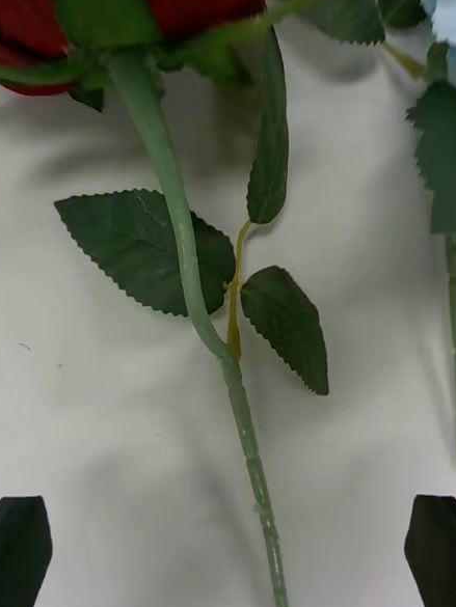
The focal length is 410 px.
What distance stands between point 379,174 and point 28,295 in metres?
0.130

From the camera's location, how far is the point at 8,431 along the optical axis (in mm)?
132

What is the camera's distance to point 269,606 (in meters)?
0.172

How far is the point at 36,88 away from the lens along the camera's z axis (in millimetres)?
117

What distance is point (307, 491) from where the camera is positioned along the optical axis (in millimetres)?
167

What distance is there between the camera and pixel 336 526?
6.85 inches

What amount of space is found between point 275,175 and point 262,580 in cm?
16.2

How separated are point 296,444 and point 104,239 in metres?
0.107

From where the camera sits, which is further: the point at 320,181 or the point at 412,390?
the point at 412,390

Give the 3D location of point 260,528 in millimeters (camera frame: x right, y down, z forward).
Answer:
(13, 92, 164)

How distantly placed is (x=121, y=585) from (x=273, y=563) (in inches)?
2.43

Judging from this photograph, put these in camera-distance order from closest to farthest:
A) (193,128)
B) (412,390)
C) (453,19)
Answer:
(453,19), (193,128), (412,390)

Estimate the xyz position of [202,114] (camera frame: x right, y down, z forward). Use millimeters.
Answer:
(-8, -61, 132)

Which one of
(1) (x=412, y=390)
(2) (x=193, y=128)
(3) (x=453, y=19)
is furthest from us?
(1) (x=412, y=390)

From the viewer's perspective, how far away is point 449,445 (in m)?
0.184

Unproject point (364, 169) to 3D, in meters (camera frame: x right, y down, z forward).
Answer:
(0.050, -0.050, 0.150)

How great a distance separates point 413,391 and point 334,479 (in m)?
0.050

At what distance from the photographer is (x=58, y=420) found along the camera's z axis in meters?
0.135

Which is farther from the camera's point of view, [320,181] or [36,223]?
[320,181]

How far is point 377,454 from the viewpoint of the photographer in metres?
0.173

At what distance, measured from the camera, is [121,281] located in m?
0.126

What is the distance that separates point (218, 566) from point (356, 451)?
0.073m
